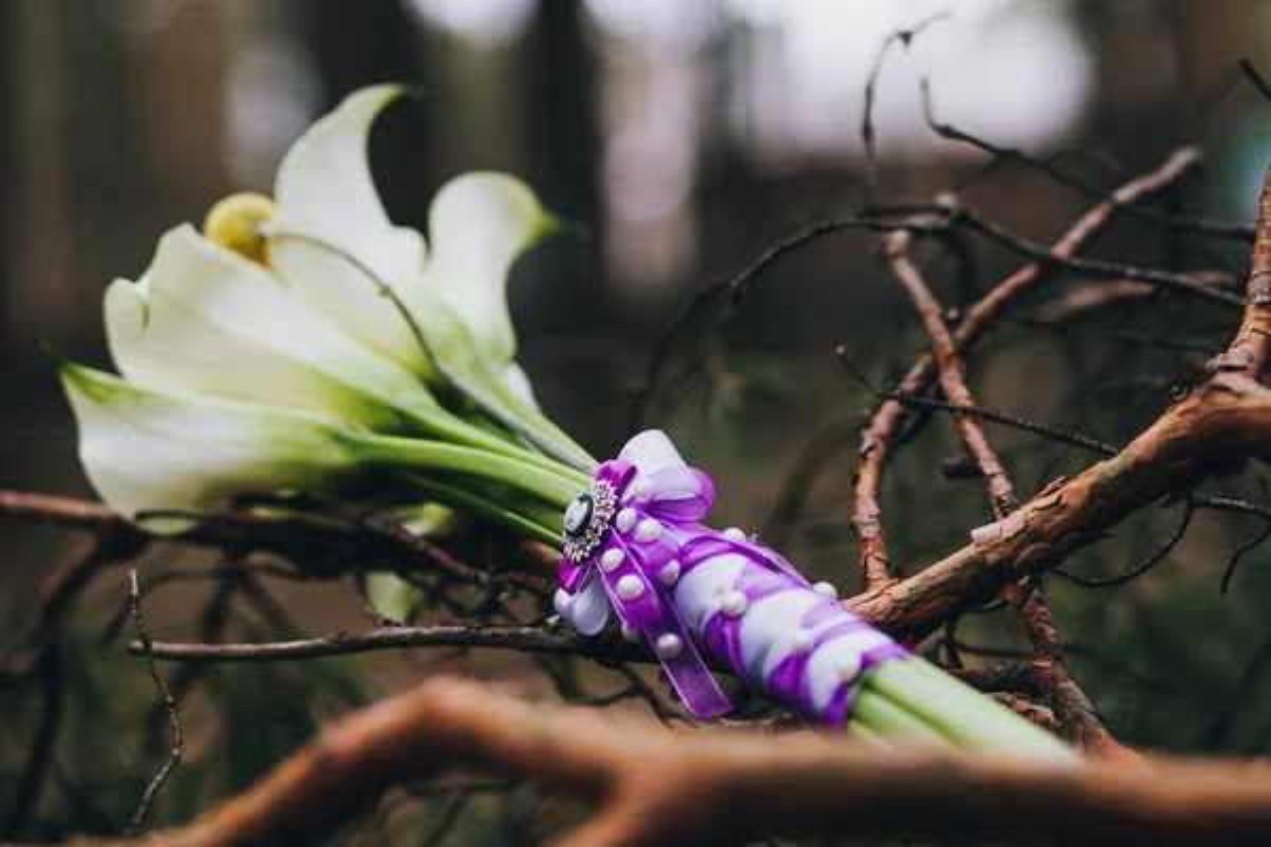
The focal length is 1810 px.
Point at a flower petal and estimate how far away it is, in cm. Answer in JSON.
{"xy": [246, 339], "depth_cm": 60.8}
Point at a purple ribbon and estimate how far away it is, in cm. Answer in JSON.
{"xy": [753, 577], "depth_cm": 46.8}
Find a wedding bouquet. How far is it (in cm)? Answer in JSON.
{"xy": [458, 435], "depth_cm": 59.3}
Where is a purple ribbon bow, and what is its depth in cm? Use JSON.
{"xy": [651, 566], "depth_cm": 48.4}
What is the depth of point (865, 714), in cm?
42.4
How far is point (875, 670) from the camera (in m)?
0.427
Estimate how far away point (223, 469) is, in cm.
60.7
